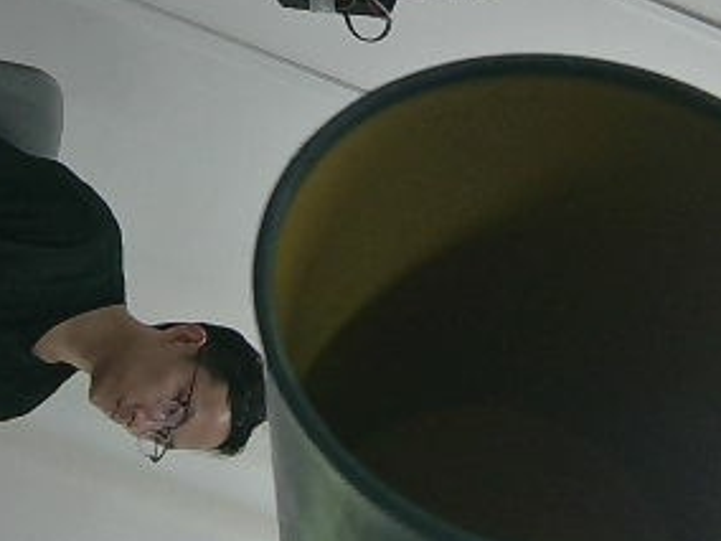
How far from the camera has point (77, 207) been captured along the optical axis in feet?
5.70

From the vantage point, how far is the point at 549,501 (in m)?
0.21

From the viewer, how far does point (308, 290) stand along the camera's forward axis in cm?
17.4

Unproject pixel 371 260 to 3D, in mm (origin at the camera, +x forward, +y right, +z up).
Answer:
(179, 2, 2)

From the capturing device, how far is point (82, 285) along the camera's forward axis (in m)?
1.78

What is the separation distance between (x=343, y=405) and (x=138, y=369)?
63.23 inches

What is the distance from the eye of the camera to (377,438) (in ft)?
0.69

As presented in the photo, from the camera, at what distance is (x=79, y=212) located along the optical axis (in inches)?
68.45

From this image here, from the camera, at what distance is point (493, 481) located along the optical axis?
207mm

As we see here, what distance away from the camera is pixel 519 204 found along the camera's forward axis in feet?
0.59

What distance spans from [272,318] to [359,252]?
39 mm

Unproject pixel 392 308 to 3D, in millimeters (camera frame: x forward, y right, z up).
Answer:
(190, 5, -6)

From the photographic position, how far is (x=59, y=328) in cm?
180.1

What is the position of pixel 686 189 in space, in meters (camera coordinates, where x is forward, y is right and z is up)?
(0.168, 0.046, 0.012)
